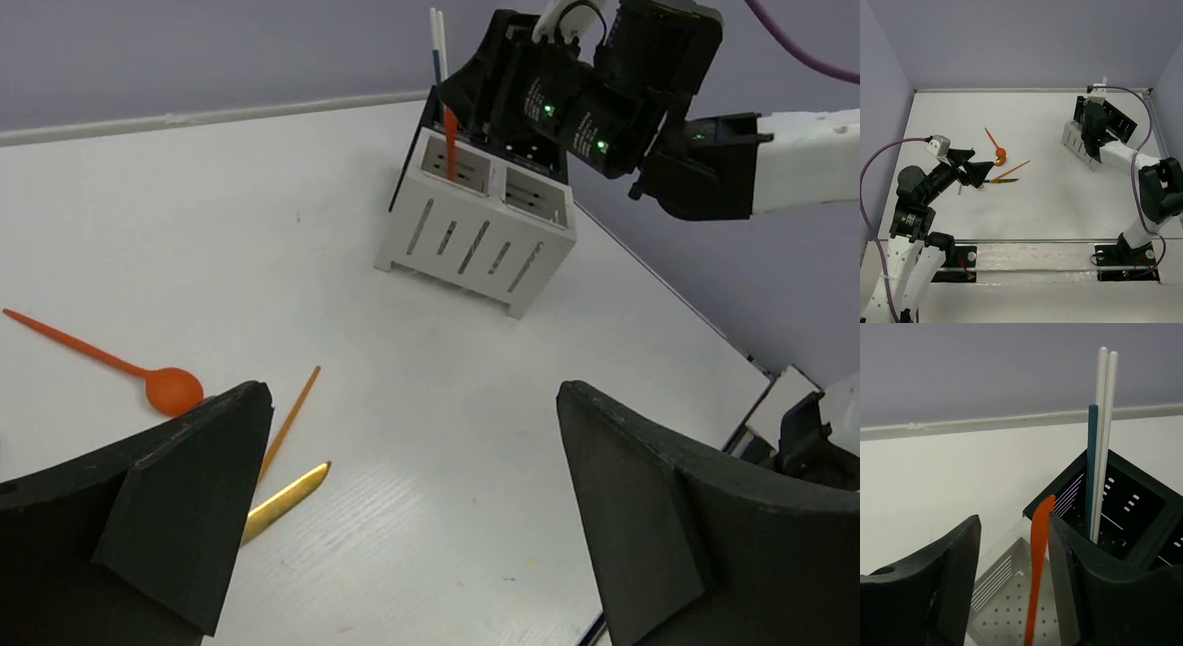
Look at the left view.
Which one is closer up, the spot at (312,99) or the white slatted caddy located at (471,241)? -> white slatted caddy located at (471,241)
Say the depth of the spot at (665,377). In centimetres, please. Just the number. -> 65.9
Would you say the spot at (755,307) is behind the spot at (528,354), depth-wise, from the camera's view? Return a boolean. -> True
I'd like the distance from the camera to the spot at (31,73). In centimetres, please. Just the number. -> 55.5
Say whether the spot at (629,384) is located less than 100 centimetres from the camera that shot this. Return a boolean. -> True
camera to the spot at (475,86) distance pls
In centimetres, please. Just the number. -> 46.3
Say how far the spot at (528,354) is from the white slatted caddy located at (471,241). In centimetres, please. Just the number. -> 14.6
